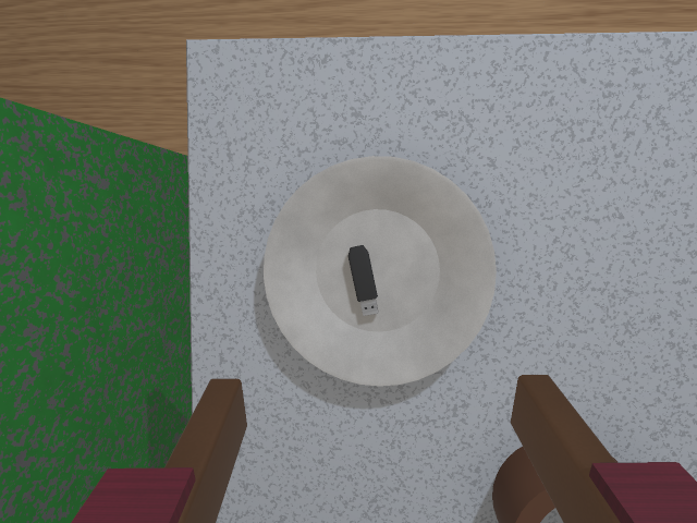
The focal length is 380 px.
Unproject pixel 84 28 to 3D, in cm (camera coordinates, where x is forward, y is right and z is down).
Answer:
(104.2, -71.9, -63.3)

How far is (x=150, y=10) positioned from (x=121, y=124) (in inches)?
12.19

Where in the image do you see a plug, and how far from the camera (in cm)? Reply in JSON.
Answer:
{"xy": [363, 279], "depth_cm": 28.7}

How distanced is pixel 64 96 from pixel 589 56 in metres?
1.29

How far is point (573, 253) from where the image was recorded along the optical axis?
281 mm

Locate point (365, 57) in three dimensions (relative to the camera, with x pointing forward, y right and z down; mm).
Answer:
(282, 12, -150)

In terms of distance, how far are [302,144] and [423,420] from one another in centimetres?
23.8

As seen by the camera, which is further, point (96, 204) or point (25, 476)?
point (96, 204)

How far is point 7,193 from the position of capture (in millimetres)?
519

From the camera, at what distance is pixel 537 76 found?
0.888 ft

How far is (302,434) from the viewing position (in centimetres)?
32.0

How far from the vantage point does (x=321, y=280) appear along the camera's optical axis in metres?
0.30

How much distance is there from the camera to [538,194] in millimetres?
279

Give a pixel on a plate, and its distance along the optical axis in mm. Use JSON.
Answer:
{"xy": [408, 266], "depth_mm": 291}

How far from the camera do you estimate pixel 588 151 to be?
0.894 ft

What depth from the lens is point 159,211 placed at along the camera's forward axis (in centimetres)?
86.4

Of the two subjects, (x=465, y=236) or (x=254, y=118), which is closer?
(x=465, y=236)

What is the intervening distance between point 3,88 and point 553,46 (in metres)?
1.43

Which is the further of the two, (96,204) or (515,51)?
(96,204)
